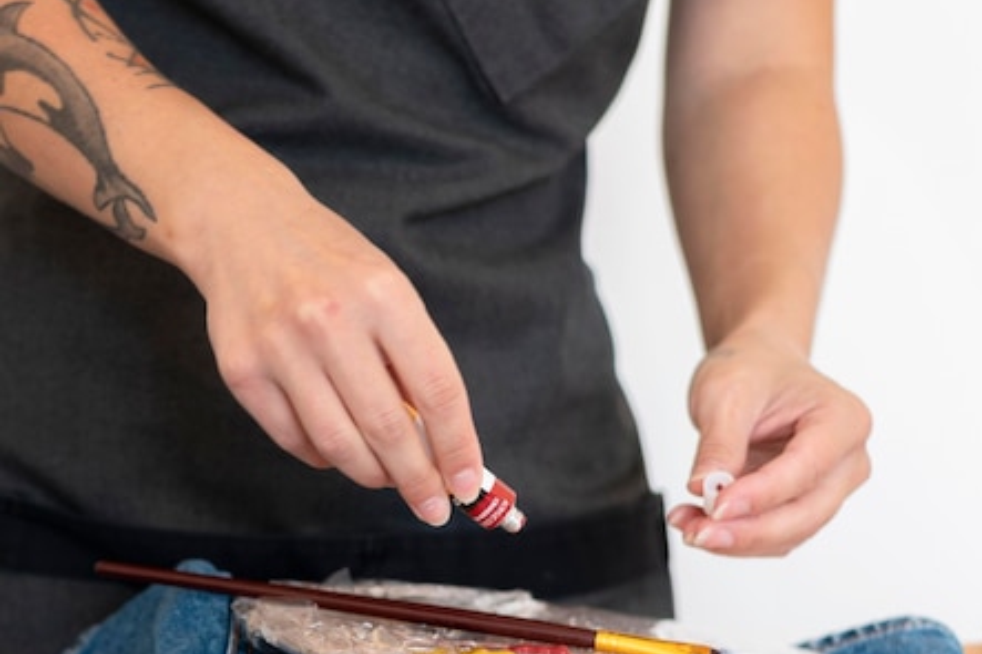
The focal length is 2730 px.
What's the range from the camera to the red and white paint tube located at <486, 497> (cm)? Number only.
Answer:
96.9
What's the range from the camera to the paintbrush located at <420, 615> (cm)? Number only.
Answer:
95.7
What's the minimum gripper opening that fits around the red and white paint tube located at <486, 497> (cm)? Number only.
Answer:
1.8
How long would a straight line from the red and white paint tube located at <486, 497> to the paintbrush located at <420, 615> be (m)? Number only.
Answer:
0.049
